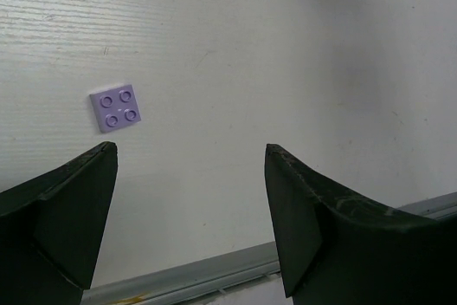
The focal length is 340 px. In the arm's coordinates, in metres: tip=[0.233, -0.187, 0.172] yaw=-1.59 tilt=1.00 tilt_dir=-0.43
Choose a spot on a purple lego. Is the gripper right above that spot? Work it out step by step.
Purple lego: at (116, 109)
Spot straight below the gripper: (97, 132)
Gap right in the picture ≈ 0.011 m
Gap up in the picture ≈ 0.018 m
Picture right, in the arm's axes = (cos(yaw), sin(yaw)) = (cos(-1.59), sin(-1.59)) = (-0.019, -1.000)
Picture up, in the arm's axes = (-sin(yaw), cos(yaw)) = (1.000, -0.019)
Move = gap right × picture right + gap up × picture up = 0.011 × (-0.019, -1.000) + 0.018 × (1.000, -0.019) = (0.018, -0.011) m
Goal = tip + move = (0.233, -0.187) + (0.018, -0.011) = (0.251, -0.198) m
Length of the move = √(0.018² + (-0.011)²) = 0.021 m
Lined up (within 0.02 m)? 0.021 ≥ 0.02, so no
